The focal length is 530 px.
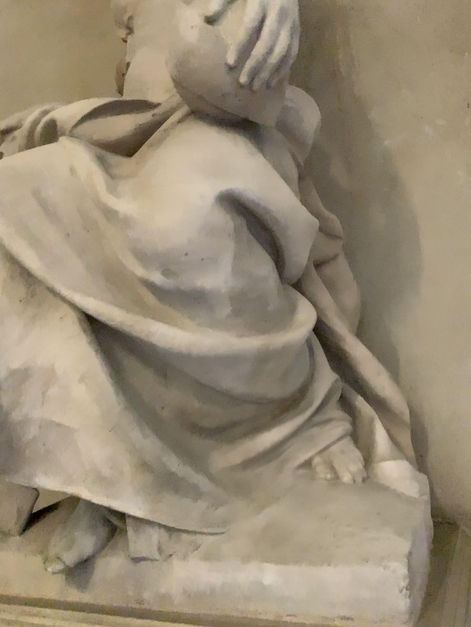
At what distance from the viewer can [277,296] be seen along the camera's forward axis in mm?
1489

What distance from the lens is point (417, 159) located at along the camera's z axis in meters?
2.07

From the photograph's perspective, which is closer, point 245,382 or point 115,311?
point 115,311

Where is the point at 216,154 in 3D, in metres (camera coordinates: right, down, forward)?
(-0.05, -0.41, 1.35)

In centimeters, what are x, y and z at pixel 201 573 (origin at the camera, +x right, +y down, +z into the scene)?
(-9, 67, 134)

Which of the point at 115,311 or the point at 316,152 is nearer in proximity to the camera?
the point at 115,311

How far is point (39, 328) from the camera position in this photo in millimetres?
1349

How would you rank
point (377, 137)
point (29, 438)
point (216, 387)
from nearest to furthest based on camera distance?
point (29, 438), point (216, 387), point (377, 137)

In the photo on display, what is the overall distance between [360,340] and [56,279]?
51.9 inches

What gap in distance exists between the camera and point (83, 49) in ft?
9.52

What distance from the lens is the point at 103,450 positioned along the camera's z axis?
1.36 metres

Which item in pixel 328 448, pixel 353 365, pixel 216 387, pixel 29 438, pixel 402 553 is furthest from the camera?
pixel 353 365

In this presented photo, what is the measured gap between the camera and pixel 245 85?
1.33 meters

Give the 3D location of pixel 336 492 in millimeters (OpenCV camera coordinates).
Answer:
(276, 501, 1458)

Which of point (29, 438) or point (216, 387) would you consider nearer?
point (29, 438)

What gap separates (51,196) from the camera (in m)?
1.44

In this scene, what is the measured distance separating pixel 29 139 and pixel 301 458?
141cm

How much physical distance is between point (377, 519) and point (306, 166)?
1.58 meters

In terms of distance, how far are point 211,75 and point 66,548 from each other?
1.31 m

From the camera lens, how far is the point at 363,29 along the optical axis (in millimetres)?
2262

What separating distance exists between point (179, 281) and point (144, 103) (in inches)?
28.2

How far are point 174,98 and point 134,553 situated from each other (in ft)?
4.62

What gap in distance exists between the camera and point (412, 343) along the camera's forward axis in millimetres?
2062
